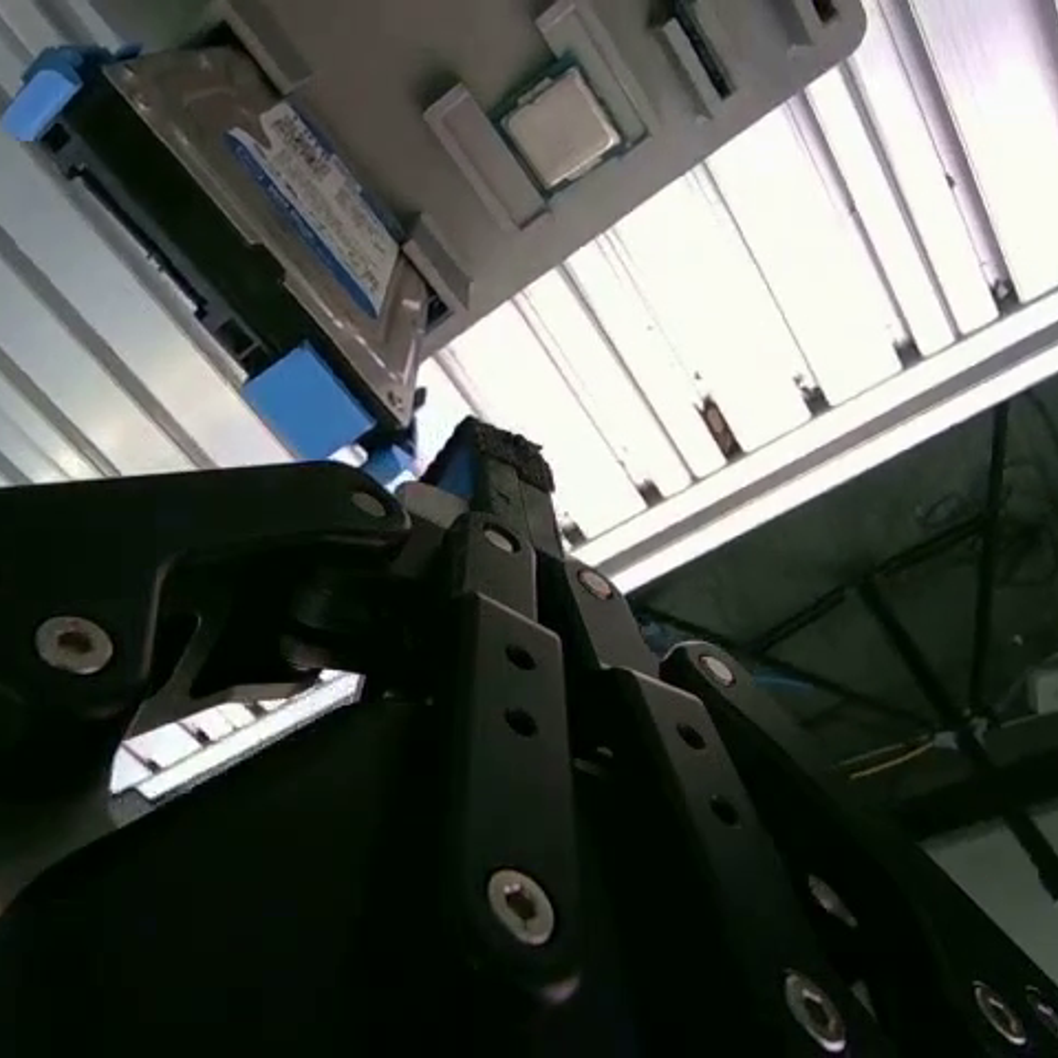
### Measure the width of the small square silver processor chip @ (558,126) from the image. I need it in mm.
The true width of the small square silver processor chip @ (558,126) is 30 mm.

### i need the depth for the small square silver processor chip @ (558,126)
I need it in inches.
From where the picture was taken, the small square silver processor chip @ (558,126) is about 12.0 in away.

